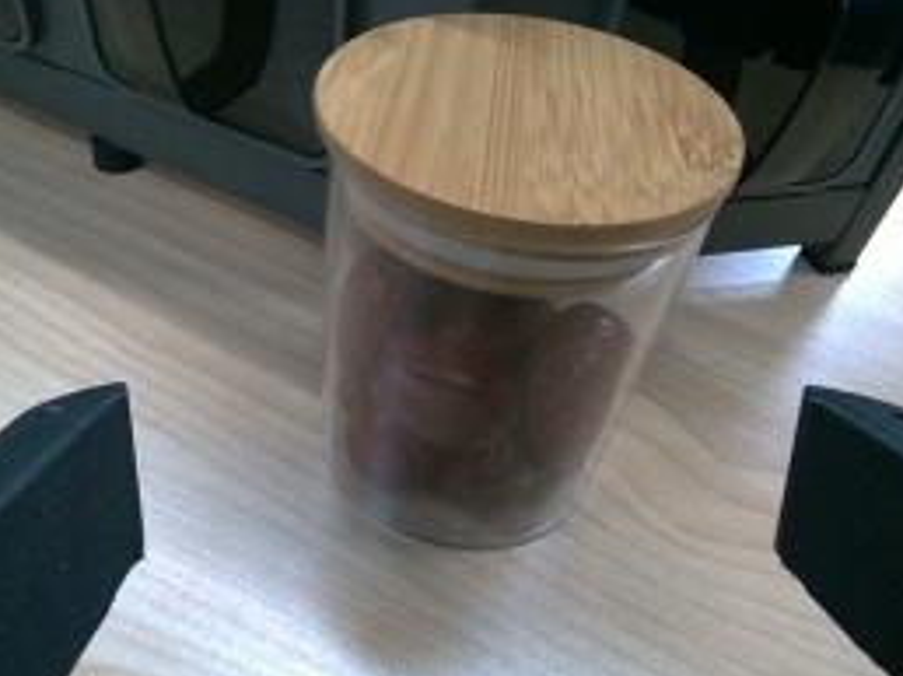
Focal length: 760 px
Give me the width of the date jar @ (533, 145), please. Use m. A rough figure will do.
It's about 0.05 metres across.

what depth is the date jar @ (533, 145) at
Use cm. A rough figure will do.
It's 10 centimetres away.

